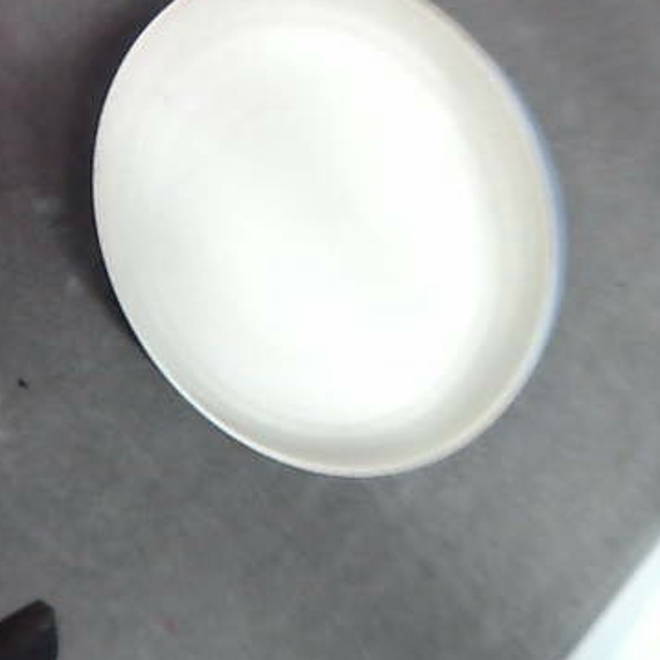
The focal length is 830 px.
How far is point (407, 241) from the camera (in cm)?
37.7
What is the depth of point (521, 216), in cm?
38.6
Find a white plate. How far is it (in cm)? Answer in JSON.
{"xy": [328, 206], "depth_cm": 36.2}
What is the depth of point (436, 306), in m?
0.380
